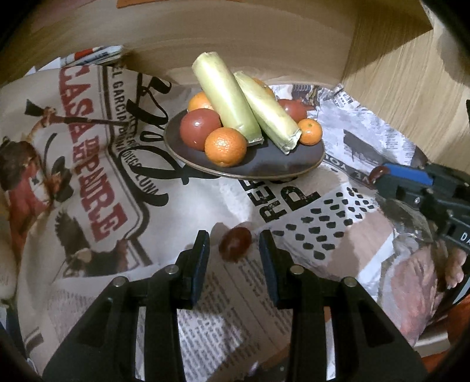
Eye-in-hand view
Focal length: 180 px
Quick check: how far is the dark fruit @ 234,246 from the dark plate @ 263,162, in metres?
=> ~0.097 meters
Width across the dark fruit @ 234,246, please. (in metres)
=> ~0.020 meters
